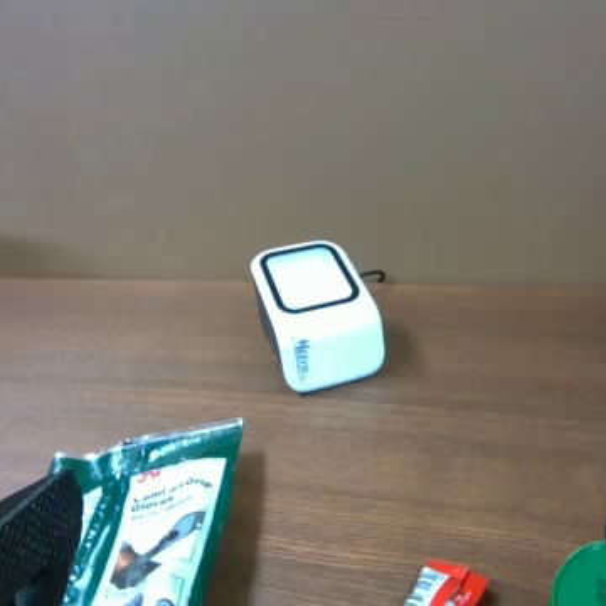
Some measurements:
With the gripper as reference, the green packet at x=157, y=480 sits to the left.
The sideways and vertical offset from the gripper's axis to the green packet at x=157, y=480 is 0.12 meters to the left and 0.17 meters down.
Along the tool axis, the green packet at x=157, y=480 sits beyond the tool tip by 0.19 meters.
